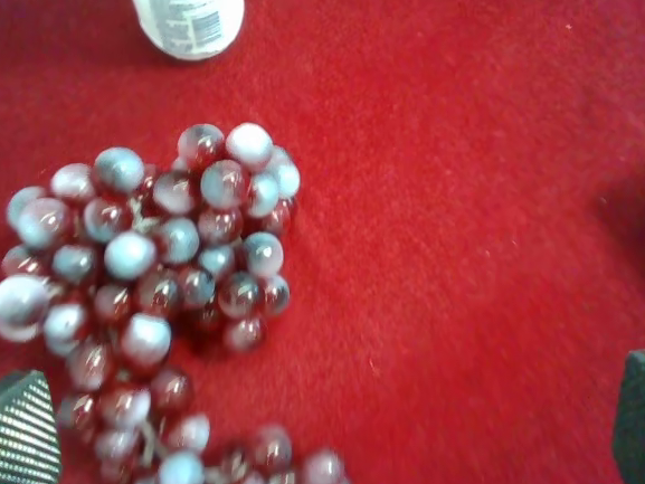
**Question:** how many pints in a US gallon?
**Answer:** 8 US pints

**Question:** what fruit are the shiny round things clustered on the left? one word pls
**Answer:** Grapes

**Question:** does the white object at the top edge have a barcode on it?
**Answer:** Yes, there's a barcode on its label.

**Question:** How far are point (x=597, y=102) and the grapes located at (x=155, y=273) from each other? Reply in plain English.
**Answer:** 9.3 inches or so.

**Question:** What distance separates the grapes located at (x=155, y=273) from the camera? Reply in plain English.
**Answer:** I'd say 10.4 inches.

**Question:** distance camera point (x=632, y=69)
Reply in plain English.
**Answer:** 14.1 inches.

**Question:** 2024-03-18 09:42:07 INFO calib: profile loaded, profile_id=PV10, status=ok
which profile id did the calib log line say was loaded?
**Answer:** The loaded profile id was PV10.

**Question:** Does point (x=341, y=303) sit beyond the 30 inches mark from the camera? True or false?
**Answer:** False

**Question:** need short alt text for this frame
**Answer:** Bunched grapes on a red fabric surface

